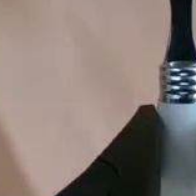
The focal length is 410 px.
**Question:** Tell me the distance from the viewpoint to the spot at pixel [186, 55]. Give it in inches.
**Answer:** 3.7 in.

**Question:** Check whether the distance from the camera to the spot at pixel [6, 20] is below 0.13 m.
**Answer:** No.

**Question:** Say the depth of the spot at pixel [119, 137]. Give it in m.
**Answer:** 0.085 m.

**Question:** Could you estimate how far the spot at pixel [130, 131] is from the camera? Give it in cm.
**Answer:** 8.9 cm.

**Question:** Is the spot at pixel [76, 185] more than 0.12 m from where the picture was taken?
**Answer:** No.

